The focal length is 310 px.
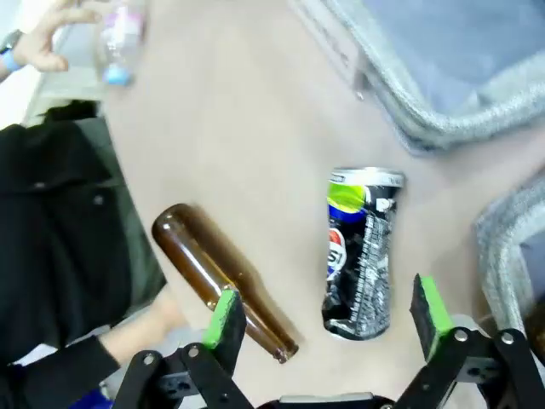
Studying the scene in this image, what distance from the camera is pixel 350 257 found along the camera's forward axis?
0.216m

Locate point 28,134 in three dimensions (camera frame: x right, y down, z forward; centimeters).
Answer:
(-37.5, -11.5, 35.9)

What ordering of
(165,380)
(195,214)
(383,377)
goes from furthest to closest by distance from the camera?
(195,214) > (383,377) > (165,380)

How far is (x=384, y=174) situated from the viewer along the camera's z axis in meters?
0.196

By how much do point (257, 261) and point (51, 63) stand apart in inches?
13.81

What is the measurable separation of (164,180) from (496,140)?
0.348 m

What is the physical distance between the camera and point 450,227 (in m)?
0.222

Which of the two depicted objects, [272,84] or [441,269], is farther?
[272,84]

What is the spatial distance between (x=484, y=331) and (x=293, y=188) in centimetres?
22.2

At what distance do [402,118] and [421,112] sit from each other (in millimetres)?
45

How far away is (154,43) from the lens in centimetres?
34.2

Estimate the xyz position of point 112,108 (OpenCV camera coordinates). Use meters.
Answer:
(-0.233, -0.146, 0.394)

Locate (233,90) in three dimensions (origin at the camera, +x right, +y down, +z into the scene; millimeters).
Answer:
(-39, -120, 297)

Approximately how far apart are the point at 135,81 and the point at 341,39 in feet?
0.982

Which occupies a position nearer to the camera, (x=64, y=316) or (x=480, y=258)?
(x=480, y=258)

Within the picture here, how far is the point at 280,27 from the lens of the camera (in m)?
0.264

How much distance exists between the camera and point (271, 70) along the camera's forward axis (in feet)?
0.904

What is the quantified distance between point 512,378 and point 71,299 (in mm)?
458

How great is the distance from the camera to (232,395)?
3.05 inches

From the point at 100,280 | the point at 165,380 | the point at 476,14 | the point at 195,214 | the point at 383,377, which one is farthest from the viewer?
the point at 100,280

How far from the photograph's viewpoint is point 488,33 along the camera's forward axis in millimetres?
171

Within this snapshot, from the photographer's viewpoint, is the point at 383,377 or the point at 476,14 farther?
the point at 383,377

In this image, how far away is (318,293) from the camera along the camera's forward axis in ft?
0.933
